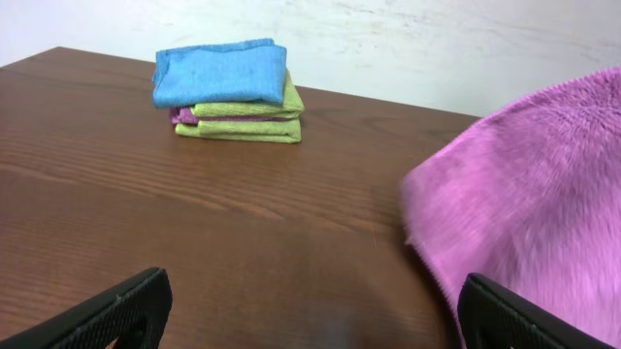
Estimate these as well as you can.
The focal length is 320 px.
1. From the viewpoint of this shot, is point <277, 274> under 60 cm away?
yes
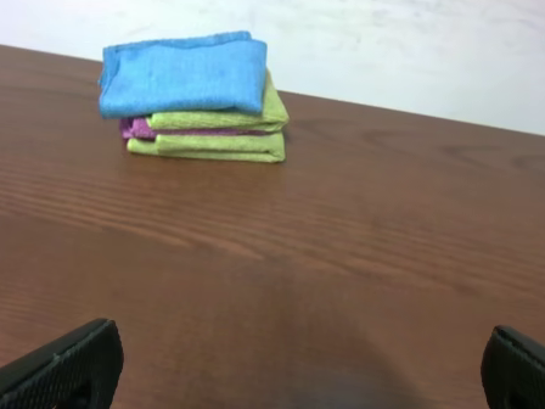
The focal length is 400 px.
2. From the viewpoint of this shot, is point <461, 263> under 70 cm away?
yes
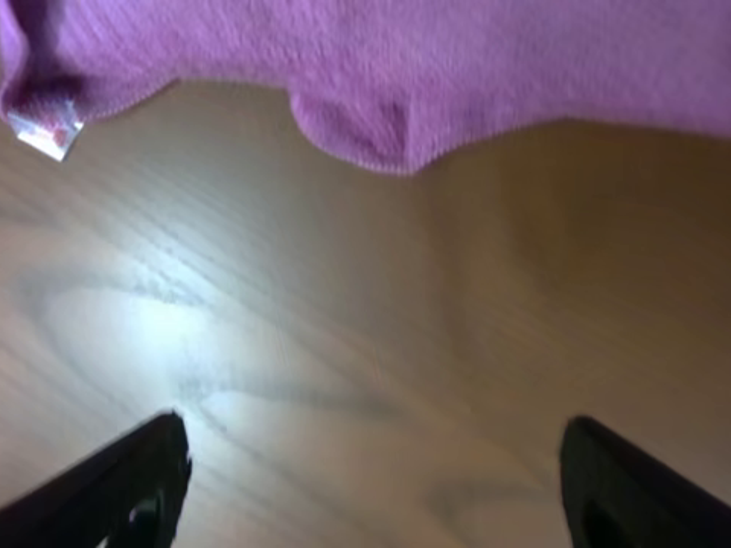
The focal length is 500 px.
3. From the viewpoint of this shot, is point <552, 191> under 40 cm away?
yes
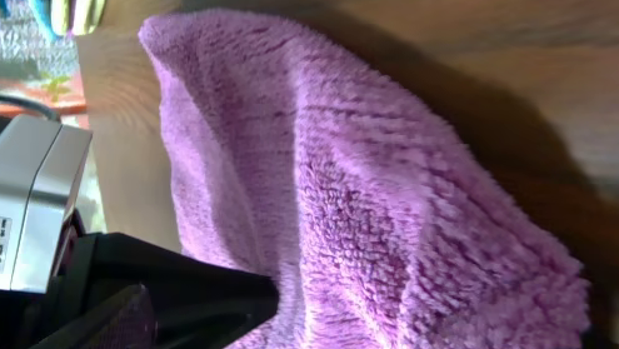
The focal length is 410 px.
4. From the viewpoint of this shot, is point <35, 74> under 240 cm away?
yes
